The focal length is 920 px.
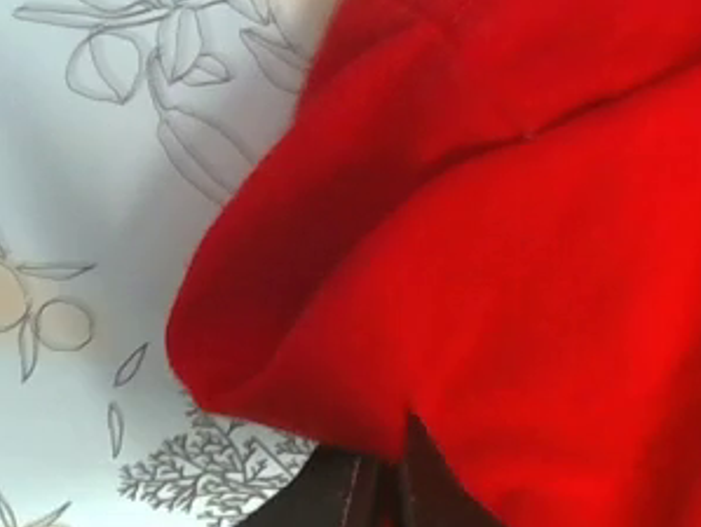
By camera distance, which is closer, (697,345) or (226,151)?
(226,151)

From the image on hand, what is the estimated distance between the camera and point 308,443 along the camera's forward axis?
149mm

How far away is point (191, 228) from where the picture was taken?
0.129 meters

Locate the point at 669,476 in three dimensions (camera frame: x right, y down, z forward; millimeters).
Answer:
(56, 37, 157)

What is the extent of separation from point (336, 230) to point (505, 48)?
0.033 metres

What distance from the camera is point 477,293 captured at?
136 mm

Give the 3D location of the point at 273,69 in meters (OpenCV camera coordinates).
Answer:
(-0.010, -0.025, 0.121)

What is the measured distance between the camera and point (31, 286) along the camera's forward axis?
128 millimetres

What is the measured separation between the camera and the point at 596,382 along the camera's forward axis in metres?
0.147

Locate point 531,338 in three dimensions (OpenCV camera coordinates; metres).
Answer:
(0.028, 0.012, 0.141)

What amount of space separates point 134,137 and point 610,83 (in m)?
0.065

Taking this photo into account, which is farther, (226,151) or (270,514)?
(226,151)

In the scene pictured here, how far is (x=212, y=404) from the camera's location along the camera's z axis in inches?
5.29

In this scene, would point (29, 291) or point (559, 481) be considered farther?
point (559, 481)

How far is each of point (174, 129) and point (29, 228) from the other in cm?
2.4

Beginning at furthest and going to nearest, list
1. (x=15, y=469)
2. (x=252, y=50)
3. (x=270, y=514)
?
1. (x=15, y=469)
2. (x=252, y=50)
3. (x=270, y=514)

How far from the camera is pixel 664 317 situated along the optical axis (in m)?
0.145

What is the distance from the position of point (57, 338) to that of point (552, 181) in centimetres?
7.4

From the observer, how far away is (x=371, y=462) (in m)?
0.130

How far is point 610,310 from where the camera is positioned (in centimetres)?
14.2

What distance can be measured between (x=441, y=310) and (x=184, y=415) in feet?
0.141

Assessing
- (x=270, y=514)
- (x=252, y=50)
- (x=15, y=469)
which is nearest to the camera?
(x=270, y=514)

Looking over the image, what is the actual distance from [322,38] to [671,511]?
4.02 inches
